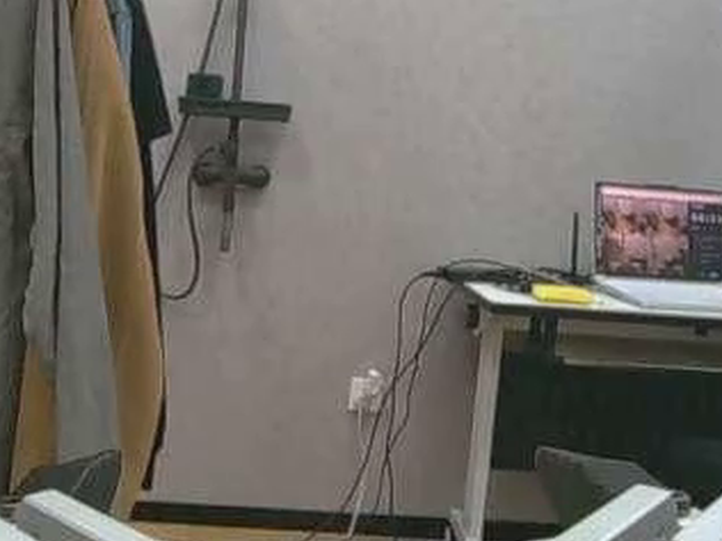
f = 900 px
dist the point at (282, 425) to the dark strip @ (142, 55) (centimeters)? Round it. They're about 148 cm apart.
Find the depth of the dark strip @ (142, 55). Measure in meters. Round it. I'd estimate 1.06 m.
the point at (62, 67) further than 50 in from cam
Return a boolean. false
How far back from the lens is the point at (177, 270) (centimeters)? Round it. 228 cm or so.
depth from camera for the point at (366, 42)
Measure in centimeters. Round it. Looks like 228 cm.
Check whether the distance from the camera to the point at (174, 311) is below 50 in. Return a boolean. false
